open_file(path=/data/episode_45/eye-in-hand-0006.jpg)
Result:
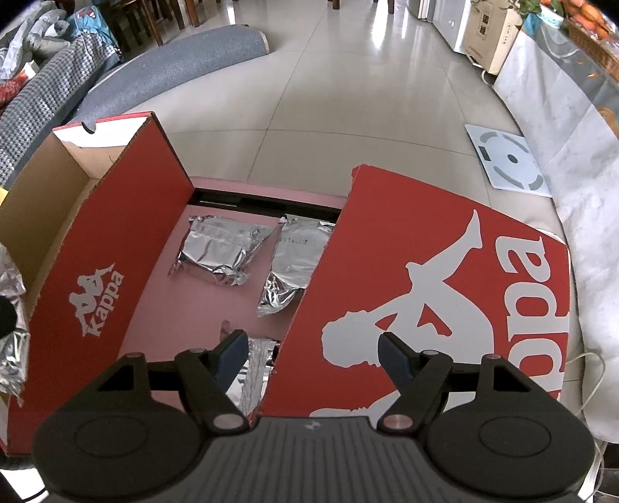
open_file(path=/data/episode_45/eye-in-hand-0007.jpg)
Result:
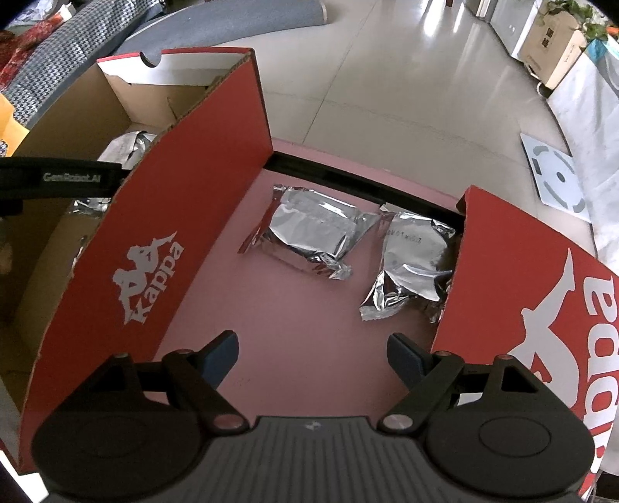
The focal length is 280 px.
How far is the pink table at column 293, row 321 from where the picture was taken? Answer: 21.5cm.
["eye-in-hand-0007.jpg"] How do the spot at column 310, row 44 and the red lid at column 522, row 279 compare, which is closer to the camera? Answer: Should be the red lid at column 522, row 279.
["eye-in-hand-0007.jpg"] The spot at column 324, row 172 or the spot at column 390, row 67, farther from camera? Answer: The spot at column 390, row 67, by depth.
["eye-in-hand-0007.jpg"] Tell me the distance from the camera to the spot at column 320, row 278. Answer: About 22.5cm.
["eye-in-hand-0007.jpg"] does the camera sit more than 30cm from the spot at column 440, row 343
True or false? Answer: False
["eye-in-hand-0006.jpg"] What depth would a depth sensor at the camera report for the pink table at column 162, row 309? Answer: Roughly 25.4cm.
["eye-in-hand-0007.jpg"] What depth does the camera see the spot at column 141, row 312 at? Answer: Depth: 17.2cm.
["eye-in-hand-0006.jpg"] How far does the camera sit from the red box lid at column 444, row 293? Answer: Its depth is about 20.5cm.
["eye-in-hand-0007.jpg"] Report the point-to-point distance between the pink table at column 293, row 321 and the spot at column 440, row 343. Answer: Around 10.7cm, point to point.
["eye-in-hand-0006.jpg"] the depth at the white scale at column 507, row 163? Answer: Depth: 65.1cm.
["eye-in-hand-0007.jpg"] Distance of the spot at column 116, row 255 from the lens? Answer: I'd say 13.2cm.
